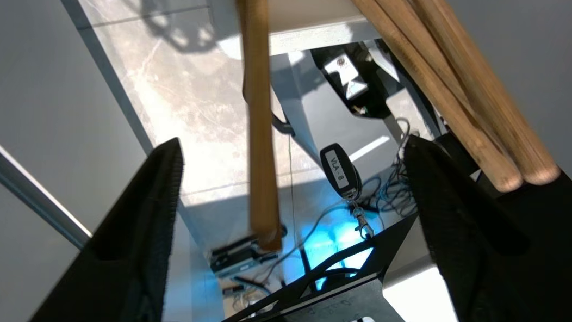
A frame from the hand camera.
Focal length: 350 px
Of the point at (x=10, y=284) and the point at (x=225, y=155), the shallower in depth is the point at (x=10, y=284).
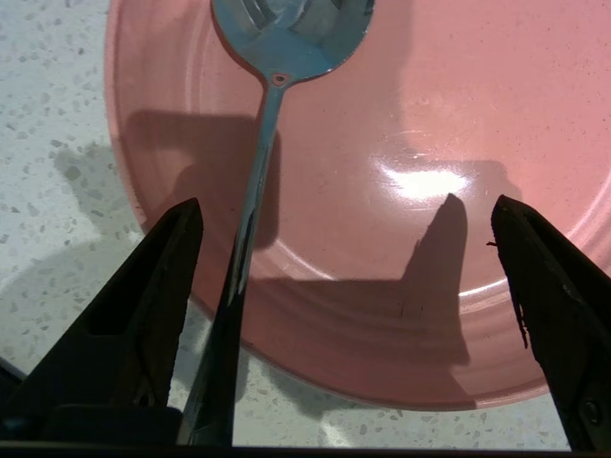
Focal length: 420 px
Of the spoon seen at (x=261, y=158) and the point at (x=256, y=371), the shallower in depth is the spoon seen at (x=261, y=158).
